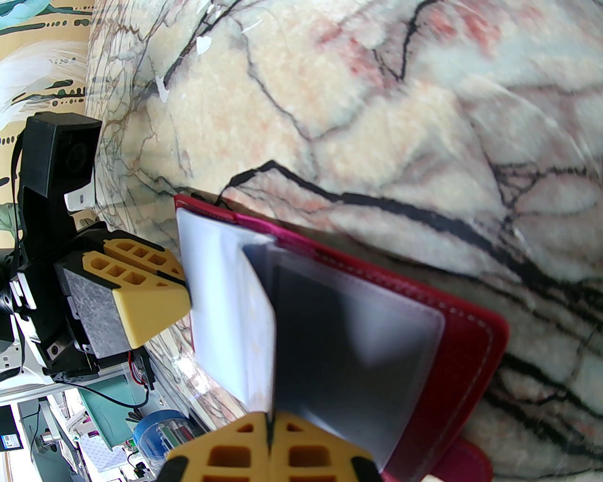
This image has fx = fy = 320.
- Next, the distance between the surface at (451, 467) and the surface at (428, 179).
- 3.2 inches
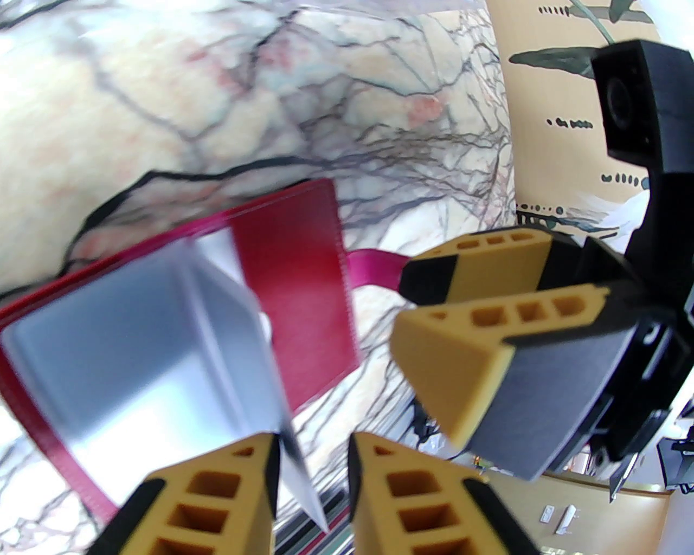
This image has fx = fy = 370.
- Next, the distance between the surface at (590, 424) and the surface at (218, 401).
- 5.2 inches
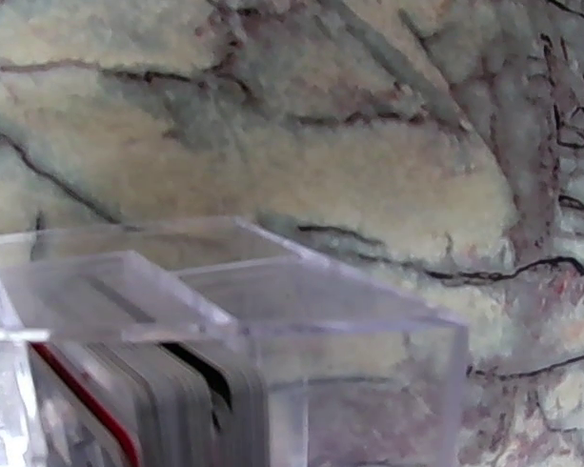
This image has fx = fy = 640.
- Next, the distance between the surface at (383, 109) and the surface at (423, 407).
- 3.2 inches
